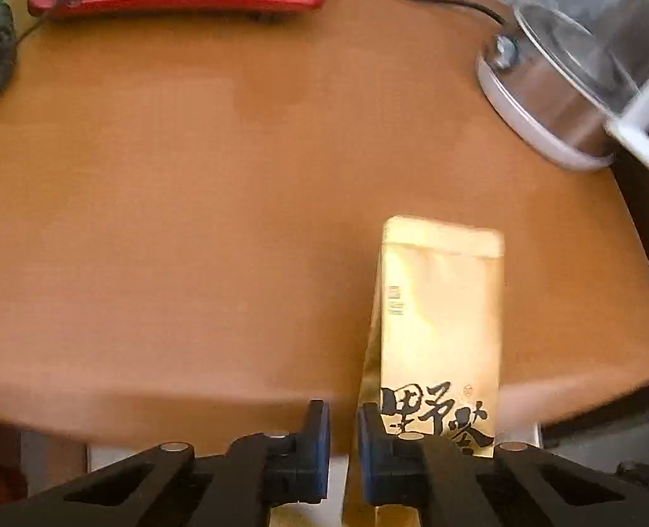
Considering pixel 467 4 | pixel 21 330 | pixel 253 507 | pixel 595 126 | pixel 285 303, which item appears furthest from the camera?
pixel 467 4

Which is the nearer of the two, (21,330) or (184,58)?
(21,330)

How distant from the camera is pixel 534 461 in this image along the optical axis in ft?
0.27

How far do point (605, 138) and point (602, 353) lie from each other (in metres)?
0.15

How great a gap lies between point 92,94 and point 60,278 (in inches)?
3.99

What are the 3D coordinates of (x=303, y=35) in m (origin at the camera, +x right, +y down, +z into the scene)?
(-0.015, -0.145, 0.274)

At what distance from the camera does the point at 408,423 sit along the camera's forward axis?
0.495 ft

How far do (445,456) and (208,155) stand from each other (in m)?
0.17

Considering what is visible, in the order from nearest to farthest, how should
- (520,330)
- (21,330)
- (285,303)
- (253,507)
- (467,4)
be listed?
1. (253,507)
2. (21,330)
3. (285,303)
4. (520,330)
5. (467,4)

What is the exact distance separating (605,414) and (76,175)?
16.30 inches

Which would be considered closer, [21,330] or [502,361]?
[21,330]

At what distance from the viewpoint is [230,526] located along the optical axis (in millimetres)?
63

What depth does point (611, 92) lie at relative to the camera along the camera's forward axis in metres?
0.26

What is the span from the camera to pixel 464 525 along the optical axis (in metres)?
0.06

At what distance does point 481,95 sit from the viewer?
1.013ft

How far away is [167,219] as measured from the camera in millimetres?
186

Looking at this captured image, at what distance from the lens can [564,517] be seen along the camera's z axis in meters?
0.06

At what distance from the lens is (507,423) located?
0.20m

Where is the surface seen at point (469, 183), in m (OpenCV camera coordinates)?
(0.082, -0.047, 0.257)

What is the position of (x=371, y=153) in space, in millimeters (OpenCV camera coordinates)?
(24, -58, 241)

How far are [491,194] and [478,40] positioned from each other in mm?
181

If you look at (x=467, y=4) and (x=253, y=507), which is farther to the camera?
(x=467, y=4)

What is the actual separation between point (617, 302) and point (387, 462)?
0.784 feet
